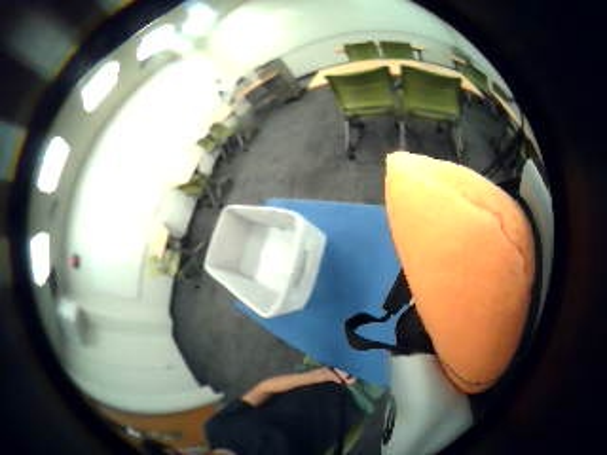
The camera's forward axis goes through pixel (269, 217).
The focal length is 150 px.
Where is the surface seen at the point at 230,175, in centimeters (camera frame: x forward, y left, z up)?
(241.1, 67.1, 72.8)

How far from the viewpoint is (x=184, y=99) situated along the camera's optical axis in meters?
2.087

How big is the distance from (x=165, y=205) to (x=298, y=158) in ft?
7.309

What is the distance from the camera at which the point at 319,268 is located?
380 mm

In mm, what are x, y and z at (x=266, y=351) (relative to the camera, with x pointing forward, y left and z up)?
(1018, 30, -1205)

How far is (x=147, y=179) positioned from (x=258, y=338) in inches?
105.29

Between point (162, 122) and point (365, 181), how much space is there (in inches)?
123.34

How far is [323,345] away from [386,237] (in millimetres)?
320

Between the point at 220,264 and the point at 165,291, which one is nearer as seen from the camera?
the point at 220,264

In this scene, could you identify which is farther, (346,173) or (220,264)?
(346,173)

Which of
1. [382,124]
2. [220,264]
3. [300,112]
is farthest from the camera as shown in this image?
[300,112]

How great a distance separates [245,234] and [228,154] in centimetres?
273.9

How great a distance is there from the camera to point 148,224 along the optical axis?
1963 millimetres

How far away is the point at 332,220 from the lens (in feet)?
1.336

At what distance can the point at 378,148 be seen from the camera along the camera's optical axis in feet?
3.671

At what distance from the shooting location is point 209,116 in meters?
2.547

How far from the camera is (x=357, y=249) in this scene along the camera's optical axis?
0.339 m

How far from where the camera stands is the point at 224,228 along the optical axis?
51.3 centimetres

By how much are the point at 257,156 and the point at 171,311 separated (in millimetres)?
3192

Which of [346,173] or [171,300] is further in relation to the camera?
[171,300]

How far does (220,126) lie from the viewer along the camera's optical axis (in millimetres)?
2140

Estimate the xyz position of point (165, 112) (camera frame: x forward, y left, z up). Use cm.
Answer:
(189.9, 186.5, 189.4)

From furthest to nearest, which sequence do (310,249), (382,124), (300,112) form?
1. (300,112)
2. (382,124)
3. (310,249)
